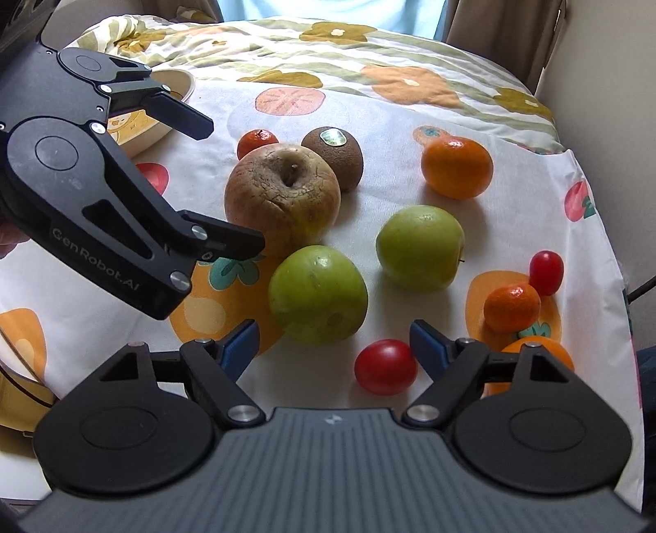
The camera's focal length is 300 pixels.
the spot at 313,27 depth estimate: 98 centimetres.
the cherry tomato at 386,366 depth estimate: 15 centimetres.
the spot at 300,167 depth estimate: 18 centimetres.
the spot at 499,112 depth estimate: 71 centimetres.
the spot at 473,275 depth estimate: 21 centimetres.
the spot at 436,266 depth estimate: 17 centimetres.
